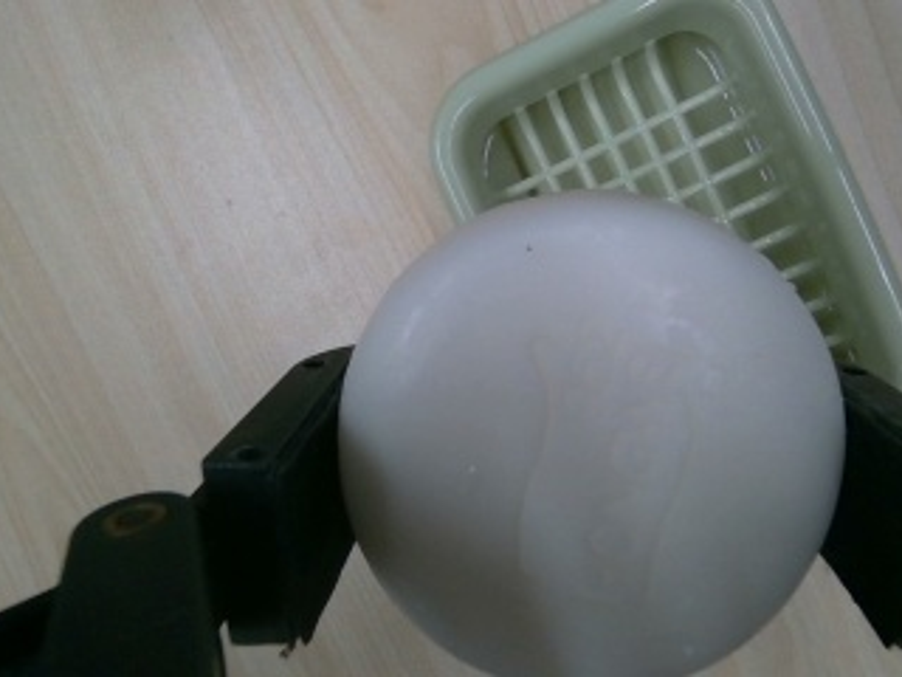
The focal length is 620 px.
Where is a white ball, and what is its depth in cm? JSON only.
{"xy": [593, 418], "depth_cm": 6.9}
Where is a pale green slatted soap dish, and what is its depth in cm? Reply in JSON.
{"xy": [652, 102], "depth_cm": 15.2}
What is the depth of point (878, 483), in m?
0.075
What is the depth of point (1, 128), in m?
0.186
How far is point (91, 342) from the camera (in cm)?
19.0
